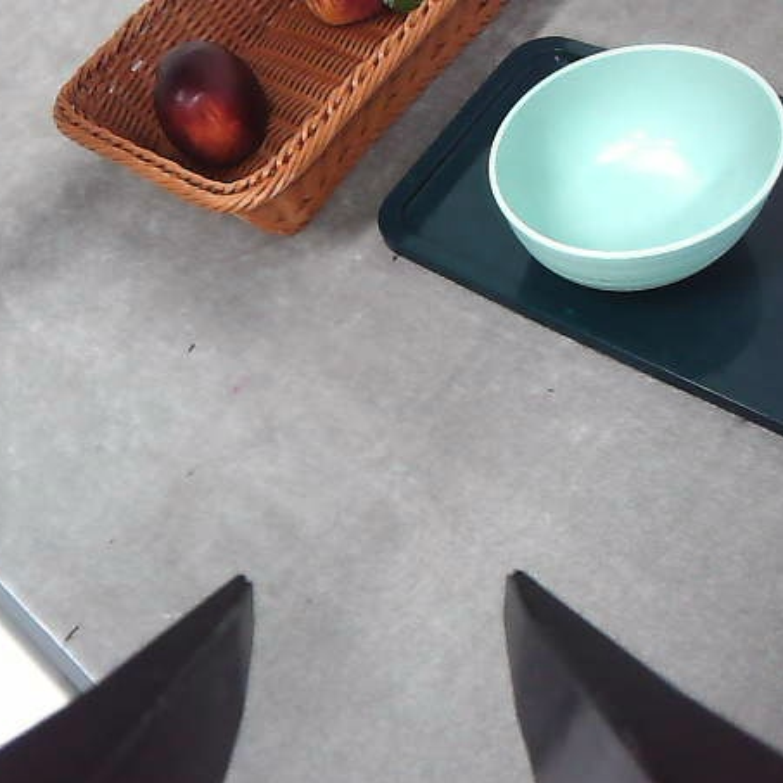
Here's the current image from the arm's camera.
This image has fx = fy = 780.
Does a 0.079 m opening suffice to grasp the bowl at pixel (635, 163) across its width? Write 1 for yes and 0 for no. 0
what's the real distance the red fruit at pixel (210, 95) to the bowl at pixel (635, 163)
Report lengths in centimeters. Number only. 23.2
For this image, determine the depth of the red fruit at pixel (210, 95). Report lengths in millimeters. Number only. 435
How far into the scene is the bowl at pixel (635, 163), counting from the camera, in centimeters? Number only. 38.7
